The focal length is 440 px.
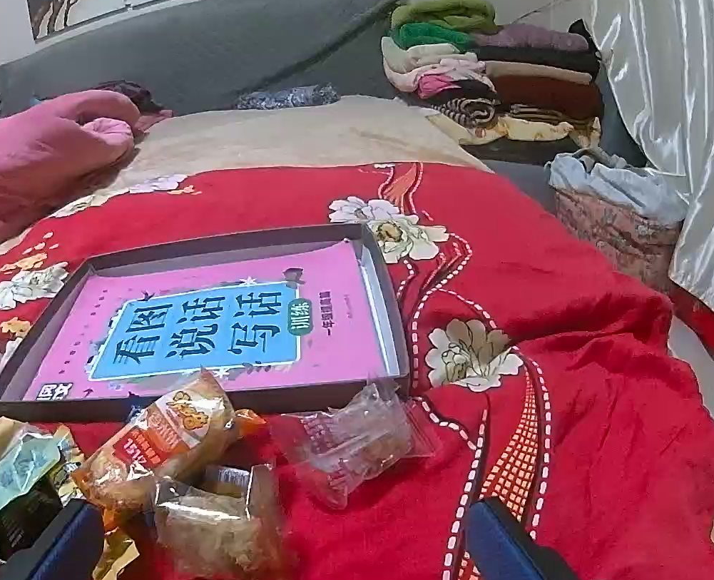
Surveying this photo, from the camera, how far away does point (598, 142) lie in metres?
1.536

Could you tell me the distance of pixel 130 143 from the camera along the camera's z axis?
112.0 cm

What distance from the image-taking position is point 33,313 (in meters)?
0.344

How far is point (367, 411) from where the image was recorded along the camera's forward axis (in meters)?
0.207

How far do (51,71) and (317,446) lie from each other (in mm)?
2480

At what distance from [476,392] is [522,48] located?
1807mm

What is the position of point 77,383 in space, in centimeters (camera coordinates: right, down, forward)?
(-21.4, 6.5, 28.3)

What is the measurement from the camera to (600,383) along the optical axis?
0.281 metres

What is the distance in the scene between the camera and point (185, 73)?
183.1 centimetres

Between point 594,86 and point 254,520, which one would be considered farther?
point 594,86

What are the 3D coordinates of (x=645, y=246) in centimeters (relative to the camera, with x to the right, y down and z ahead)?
(92.1, -18.4, 117.4)

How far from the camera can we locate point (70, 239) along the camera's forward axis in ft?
1.740

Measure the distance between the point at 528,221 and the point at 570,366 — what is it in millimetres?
249

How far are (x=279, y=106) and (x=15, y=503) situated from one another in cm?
179.9

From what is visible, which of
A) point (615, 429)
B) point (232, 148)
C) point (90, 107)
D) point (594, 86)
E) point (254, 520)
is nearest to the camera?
point (254, 520)

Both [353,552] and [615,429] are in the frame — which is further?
[615,429]

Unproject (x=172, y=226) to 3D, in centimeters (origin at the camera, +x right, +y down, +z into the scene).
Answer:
(-23.8, -9.1, 53.8)

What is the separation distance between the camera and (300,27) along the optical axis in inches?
72.42

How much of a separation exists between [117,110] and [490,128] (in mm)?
1315

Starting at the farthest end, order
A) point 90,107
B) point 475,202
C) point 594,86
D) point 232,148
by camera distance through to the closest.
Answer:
point 594,86 > point 90,107 > point 232,148 > point 475,202

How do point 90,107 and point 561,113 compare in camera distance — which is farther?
point 561,113

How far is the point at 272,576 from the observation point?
16.0cm

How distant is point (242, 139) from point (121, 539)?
3.533 feet
